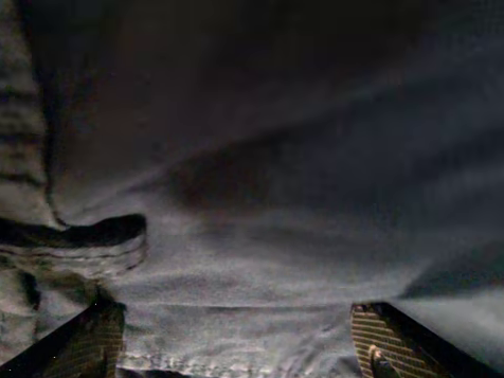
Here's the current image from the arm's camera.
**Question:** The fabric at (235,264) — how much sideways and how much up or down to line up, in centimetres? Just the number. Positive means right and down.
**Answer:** (+0.1, -2.0)

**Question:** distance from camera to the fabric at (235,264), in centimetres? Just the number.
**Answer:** 8.3

